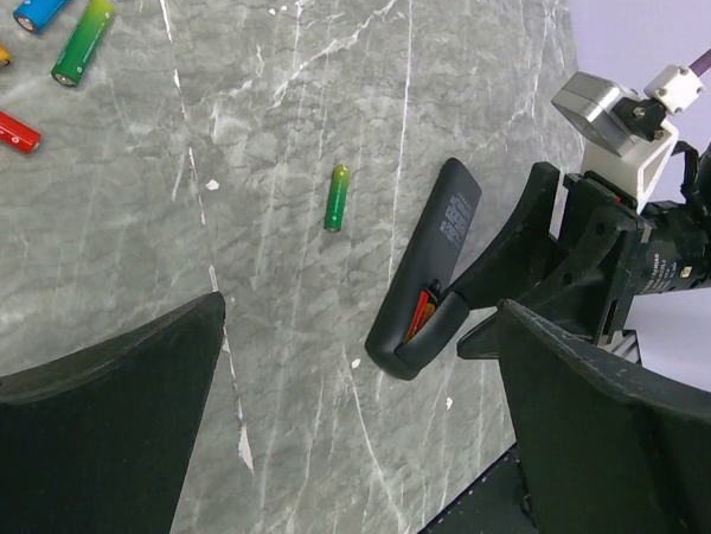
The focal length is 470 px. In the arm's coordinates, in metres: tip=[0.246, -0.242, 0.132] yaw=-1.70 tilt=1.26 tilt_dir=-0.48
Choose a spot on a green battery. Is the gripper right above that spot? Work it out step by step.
Green battery: at (75, 58)
Going straight down, the gripper lands at: (192, 322)
Error right in the picture ≈ -0.068 m
Error up in the picture ≈ 0.107 m
Picture right, in the arm's axes = (cos(yaw), sin(yaw)) = (cos(-1.70), sin(-1.70)) = (-0.129, -0.992)
Picture up, in the arm's axes = (-sin(yaw), cos(yaw)) = (0.992, -0.129)
Move = error right · picture right + error up · picture up = -0.068 · (-0.129, -0.992) + 0.107 · (0.992, -0.129) = (0.115, 0.054) m
New position = tip + move = (0.246, -0.242) + (0.115, 0.054) = (0.361, -0.188) m
Distance to move = √(0.115² + 0.054²) = 0.127 m
Lined up (within 0.02 m)? 0.127 ≥ 0.02, so no
